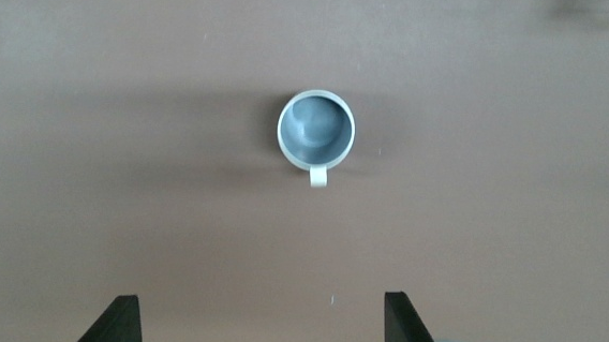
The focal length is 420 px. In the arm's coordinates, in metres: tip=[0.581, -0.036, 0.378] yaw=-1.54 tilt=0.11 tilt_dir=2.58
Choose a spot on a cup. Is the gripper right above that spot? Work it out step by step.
Cup: pixel (315, 130)
Going straight down, the gripper lands at: (296, 139)
Gap right in the image ~ 0.023 m
Gap up in the image ~ 0.009 m
Image right, in the arm's axes = (cos(yaw), sin(yaw)) = (cos(-1.54), sin(-1.54)) = (0.031, -1.000)
Image up, in the arm's axes = (-sin(yaw), cos(yaw)) = (1.000, 0.031)
Move = gap right * image right + gap up * image up = 0.023 * (0.031, -1.000) + 0.009 * (1.000, 0.031) = (0.010, -0.023) m
Target = tip + move = (0.581, -0.036) + (0.010, -0.023) = (0.591, -0.059) m
Distance to move = sqrt(0.010**2 + (-0.023)**2) = 0.025 m
Lined up (within 0.02 m)? 0.025 >= 0.02, so no
